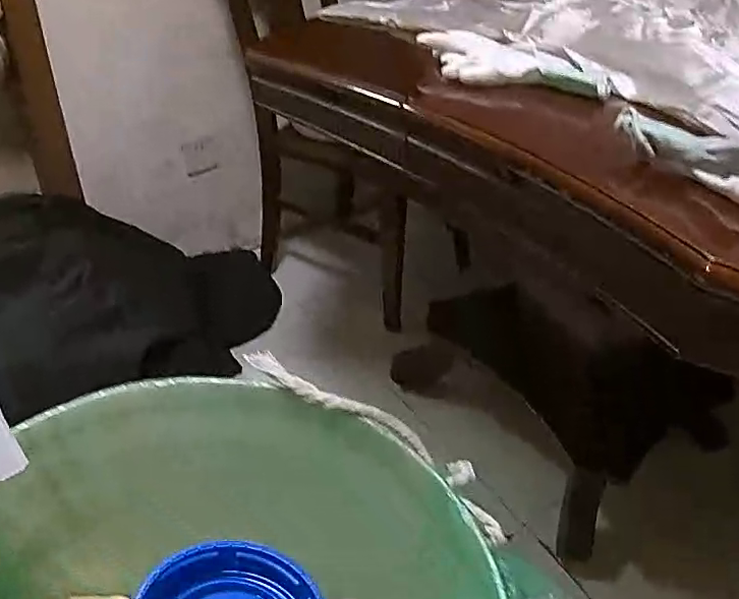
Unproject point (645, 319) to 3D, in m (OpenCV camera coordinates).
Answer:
(0.195, 0.003, 0.411)

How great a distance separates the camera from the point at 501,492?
1.13 metres

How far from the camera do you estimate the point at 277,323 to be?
5.028 ft

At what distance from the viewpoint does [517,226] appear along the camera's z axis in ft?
1.63

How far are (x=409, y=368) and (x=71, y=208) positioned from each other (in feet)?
2.94

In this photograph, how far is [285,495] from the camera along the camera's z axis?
0.892 feet

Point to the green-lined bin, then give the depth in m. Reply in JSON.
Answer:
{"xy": [187, 469], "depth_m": 0.273}

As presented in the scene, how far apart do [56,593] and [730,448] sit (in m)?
1.41

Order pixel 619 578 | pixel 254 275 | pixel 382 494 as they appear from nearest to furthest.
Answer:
pixel 382 494 < pixel 619 578 < pixel 254 275

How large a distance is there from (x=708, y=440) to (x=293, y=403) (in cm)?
131.2

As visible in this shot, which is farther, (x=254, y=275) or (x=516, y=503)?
(x=254, y=275)

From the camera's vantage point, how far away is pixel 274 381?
26.0 centimetres

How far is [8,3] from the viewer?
3.698ft

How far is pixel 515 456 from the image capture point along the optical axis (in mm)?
1204

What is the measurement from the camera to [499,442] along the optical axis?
1231 millimetres

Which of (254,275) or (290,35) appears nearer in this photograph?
(290,35)

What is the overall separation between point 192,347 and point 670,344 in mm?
1103

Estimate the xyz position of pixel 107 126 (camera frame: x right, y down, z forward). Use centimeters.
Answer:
(-60.2, -45.1, 139.7)
